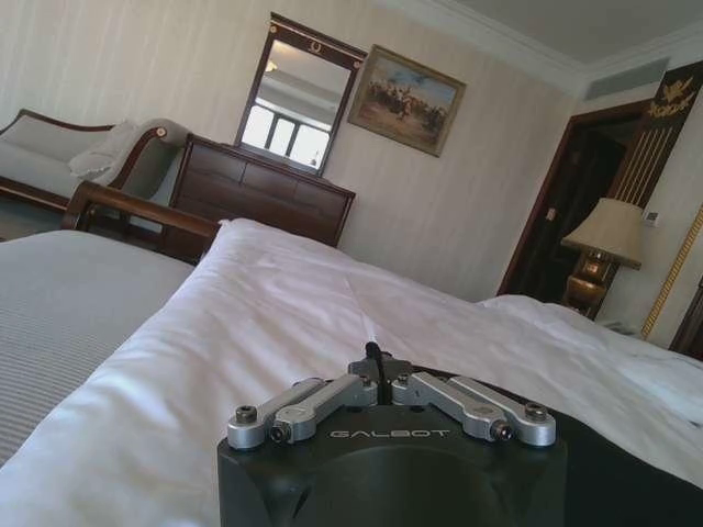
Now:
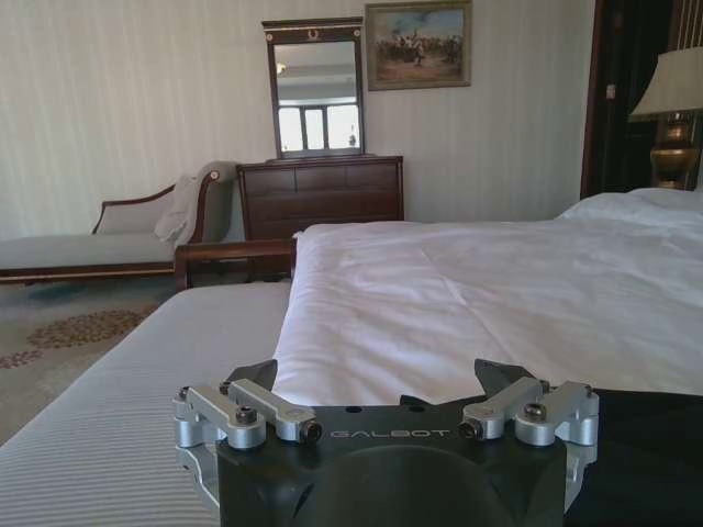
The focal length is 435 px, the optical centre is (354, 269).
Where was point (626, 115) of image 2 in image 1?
[559, 238]
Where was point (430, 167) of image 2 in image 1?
[376, 215]
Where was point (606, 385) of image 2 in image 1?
hidden
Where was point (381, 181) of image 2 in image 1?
[327, 209]
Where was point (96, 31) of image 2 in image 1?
out of view
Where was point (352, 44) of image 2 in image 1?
[348, 72]
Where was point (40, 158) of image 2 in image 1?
out of view
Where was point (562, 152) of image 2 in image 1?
[495, 249]
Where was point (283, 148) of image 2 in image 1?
[244, 140]
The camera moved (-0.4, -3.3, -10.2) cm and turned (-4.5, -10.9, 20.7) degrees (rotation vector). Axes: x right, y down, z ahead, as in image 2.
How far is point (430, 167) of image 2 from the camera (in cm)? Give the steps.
Match in image 1: (376, 215)
Lens distortion: small
Without the rotation = (376, 215) rotated by (4.5, 10.9, -20.7) degrees = (432, 159)
Shift in y = 159 − 167 = -8 px, too small to triangulate
Depth by eye ≈ 353.3 cm
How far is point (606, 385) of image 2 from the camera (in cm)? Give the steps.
Match in image 1: hidden, so can't triangulate
Depth by eye ≈ 47.4 cm
